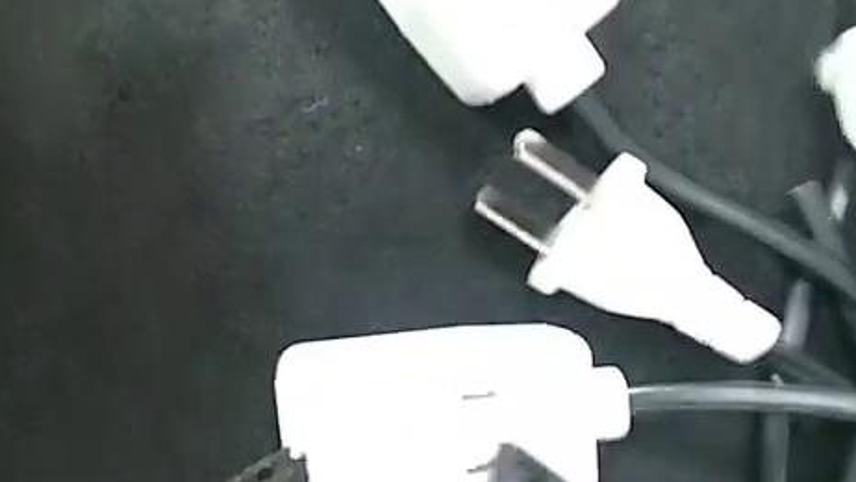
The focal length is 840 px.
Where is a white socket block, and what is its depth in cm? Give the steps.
Pixel: (436, 408)
Opposite edges: (305, 470), (620, 371)
Apparent size = √((620 - 305)² + (470 - 371)²) = 330 px
Real size ≈ 5.1 cm
Distance = focal length · real size / apparent size = 840 · 5.1 / 330 = 13.0 cm
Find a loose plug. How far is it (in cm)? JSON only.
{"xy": [621, 251], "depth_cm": 13.4}
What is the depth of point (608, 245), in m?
0.134
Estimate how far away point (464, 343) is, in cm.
13.0
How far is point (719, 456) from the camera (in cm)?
15.1
